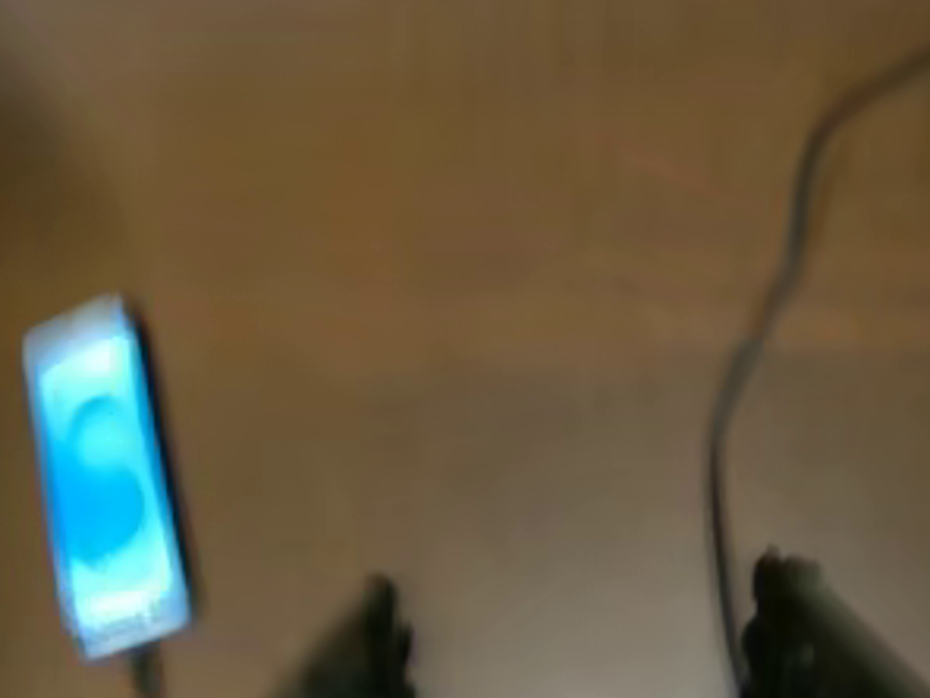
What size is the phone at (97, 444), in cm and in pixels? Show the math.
Actual size ≈ 18.2 cm
Endpoints: (73, 313), (134, 647)
Size in pixels = sqrt((134 - 73)^2 + (647 - 313)^2) = 340 px
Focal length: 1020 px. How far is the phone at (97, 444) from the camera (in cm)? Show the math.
Depth = focal length * actual size / size in pixels = 1020 * 18.2 / 340 = 54.6 cm
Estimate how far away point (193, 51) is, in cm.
55.7
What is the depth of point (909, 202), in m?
0.405
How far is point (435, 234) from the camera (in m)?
0.483
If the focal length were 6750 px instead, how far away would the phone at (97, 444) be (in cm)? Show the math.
Depth = focal length * actual size / size in pixels = 6750 * 18.2 / 340 = 361.3 cm
